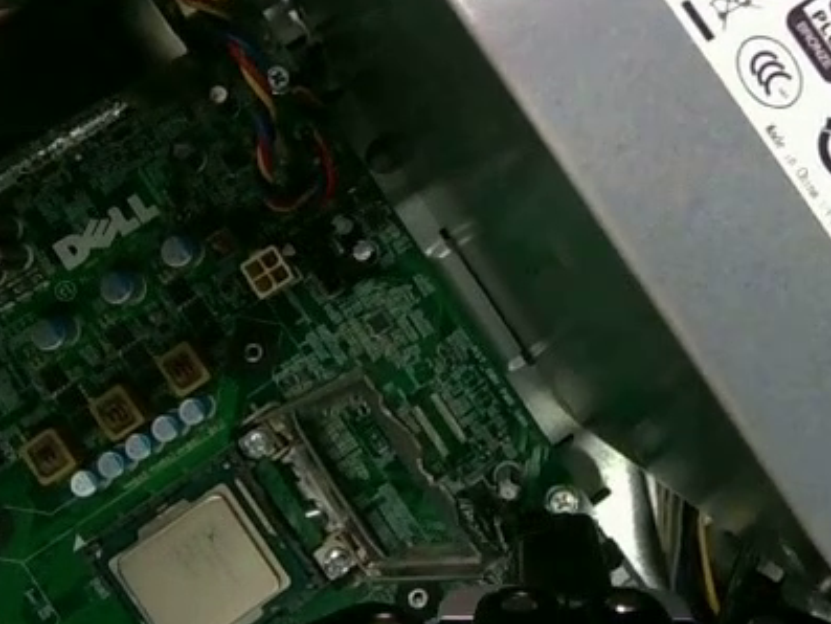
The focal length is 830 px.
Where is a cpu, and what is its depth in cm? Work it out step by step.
Location: (197, 568)
Endpoints: (140, 614), (261, 534)
Apparent size = sqrt((261 - 140)**2 + (614 - 534)**2) = 145 px
True size ~ 3.3 cm
Depth = focal length * true size / apparent size = 830 * 3.3 / 145 = 18.9 cm
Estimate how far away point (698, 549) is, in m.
0.21
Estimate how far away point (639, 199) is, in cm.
8.1
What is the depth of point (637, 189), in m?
0.08
